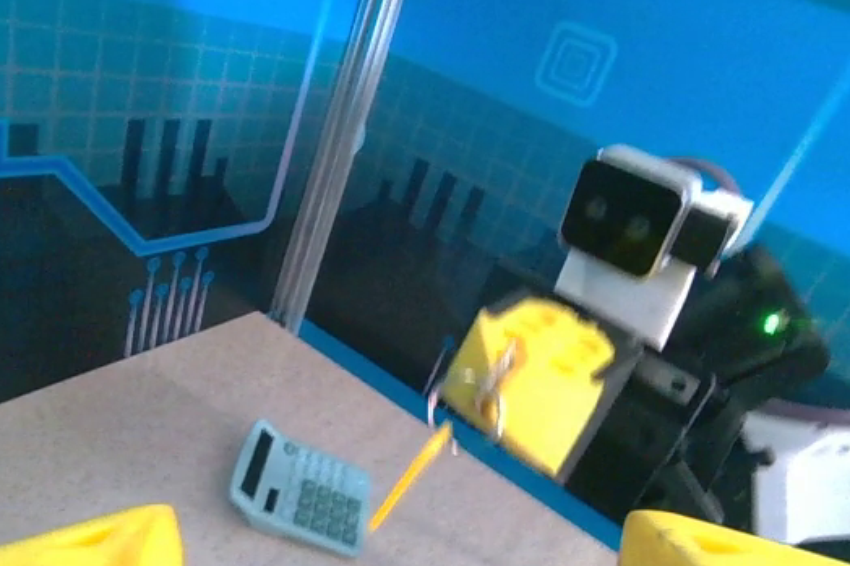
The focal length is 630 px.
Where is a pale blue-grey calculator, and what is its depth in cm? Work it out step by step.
Position in the image: (300, 487)
Opposite edges: (236, 461), (366, 527)
Size in the image = sqrt((366 - 236)^2 + (527 - 461)^2) = 146 px
Physical size: about 14.7 cm
Depth = focal length * physical size / size in the image = 630 * 14.7 / 146 = 63.4 cm
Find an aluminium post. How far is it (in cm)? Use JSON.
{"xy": [341, 133], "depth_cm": 84.5}
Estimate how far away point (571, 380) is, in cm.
20.6
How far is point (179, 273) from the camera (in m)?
0.77
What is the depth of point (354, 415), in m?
0.81
